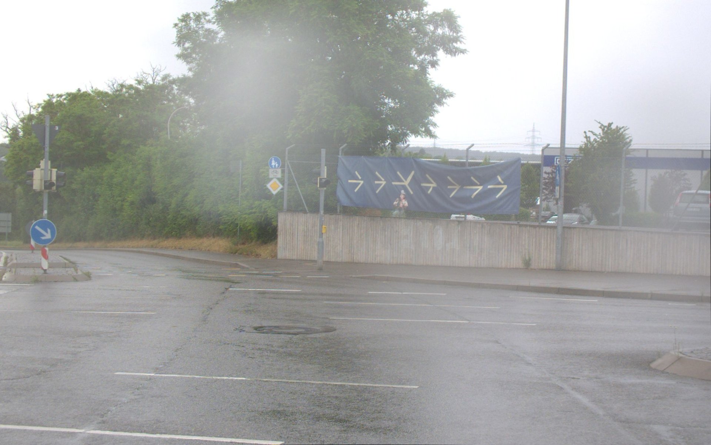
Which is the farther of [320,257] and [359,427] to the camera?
[320,257]

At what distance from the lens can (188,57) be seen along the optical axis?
6051cm

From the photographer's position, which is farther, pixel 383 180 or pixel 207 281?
pixel 383 180

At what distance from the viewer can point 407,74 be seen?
40.7m

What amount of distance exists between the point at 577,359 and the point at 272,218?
3248 centimetres

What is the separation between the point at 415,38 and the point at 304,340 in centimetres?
2696

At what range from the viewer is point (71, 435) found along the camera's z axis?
876 cm

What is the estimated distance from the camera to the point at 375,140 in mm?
42853

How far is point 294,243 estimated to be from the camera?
4000 cm

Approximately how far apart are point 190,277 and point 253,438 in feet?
70.4

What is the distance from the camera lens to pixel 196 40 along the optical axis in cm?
5176

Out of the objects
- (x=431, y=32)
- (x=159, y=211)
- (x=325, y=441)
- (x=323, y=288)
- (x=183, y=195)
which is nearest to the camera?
(x=325, y=441)

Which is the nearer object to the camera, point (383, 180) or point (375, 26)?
point (383, 180)

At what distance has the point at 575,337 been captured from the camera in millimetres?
16137

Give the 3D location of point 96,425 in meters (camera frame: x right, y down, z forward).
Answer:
(-1.87, 1.50, 9.25)

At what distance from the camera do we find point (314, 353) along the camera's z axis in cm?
1434

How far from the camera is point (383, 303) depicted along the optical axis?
22.0 metres

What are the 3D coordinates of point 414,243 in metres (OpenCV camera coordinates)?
(1.75, 0.73, 36.35)

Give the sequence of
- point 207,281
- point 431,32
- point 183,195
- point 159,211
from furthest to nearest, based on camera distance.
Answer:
point 159,211
point 183,195
point 431,32
point 207,281

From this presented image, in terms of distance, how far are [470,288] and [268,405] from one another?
55.6ft

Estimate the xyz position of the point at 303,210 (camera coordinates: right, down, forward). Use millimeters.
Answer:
(-1556, -222, 39671)

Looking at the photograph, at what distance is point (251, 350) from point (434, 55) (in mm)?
30881

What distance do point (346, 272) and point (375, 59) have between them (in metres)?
10.4
